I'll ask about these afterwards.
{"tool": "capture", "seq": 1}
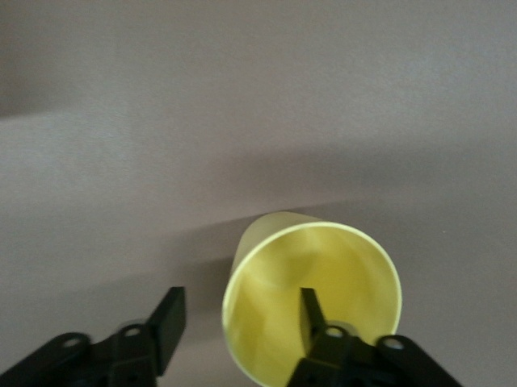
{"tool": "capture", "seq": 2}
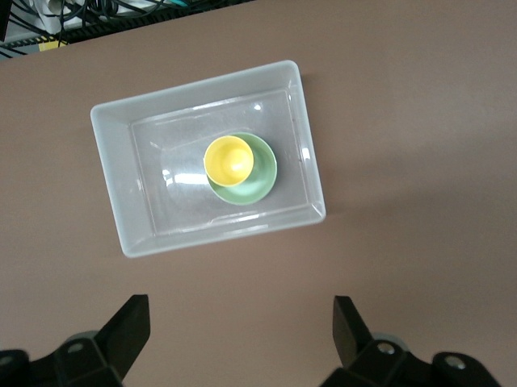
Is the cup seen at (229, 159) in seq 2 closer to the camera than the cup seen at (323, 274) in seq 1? No.
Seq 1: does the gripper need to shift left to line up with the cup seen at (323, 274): No.
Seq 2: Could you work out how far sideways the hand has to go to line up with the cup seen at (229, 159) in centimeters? 4.0 to the left
